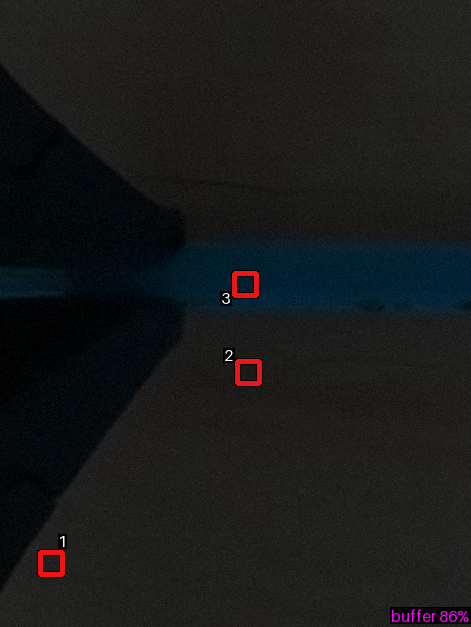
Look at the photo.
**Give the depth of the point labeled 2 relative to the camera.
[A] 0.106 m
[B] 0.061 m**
A

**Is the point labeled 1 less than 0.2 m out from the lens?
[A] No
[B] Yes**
B

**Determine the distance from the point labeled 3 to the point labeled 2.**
0.011 m

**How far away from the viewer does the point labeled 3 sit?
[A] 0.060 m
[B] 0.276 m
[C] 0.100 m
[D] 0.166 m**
C

